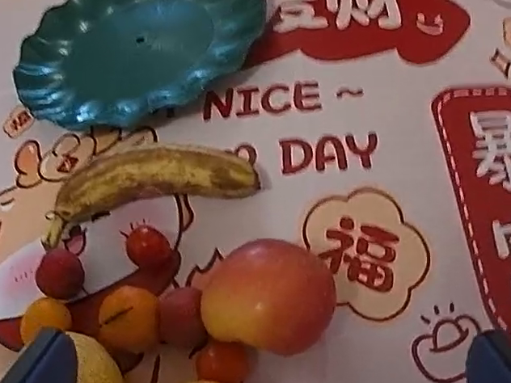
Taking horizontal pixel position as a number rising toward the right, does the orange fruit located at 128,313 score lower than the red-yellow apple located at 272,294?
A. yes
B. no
A
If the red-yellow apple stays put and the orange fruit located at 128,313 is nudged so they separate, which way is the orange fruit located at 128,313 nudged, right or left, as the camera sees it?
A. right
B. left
B
